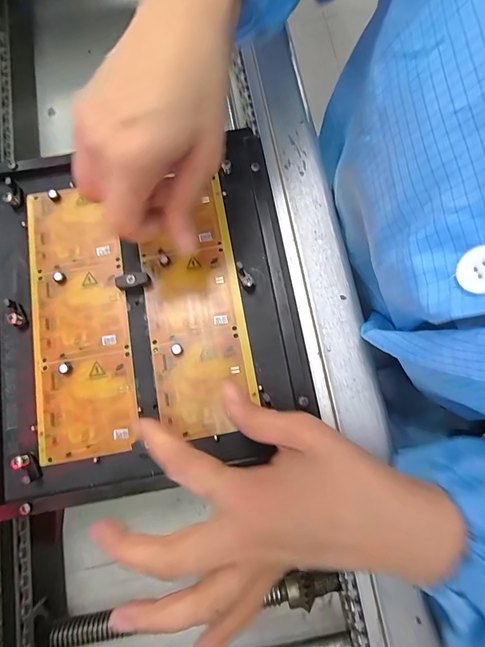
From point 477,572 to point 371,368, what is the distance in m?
0.13

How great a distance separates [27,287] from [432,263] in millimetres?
282

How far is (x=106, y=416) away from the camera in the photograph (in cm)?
25.3

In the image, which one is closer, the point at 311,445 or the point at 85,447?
the point at 311,445

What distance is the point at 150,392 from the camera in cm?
25.9

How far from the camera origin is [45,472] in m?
0.24

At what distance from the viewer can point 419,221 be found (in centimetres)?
17.1

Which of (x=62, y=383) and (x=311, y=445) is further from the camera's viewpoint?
(x=62, y=383)

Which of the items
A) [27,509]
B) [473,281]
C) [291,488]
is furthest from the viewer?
[27,509]

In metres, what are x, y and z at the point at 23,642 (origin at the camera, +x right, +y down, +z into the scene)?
(-0.157, 0.228, 0.250)

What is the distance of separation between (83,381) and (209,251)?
0.14m

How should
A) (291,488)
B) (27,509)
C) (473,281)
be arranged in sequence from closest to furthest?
1. (473,281)
2. (291,488)
3. (27,509)

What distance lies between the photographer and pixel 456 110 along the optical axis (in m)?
0.15

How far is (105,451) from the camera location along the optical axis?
0.25 m

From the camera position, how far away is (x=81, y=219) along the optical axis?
0.29m

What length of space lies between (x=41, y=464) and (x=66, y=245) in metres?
0.17

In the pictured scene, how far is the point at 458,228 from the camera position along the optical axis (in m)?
0.16

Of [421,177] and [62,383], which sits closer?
[421,177]

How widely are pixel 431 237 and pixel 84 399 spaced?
0.24 m

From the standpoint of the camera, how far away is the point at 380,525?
6.74 inches

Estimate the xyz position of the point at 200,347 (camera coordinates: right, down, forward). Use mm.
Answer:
(-32, 18, 265)

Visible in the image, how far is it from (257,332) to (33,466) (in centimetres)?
18.4

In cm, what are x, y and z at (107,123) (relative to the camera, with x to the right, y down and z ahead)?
(-6.8, -10.0, 17.5)
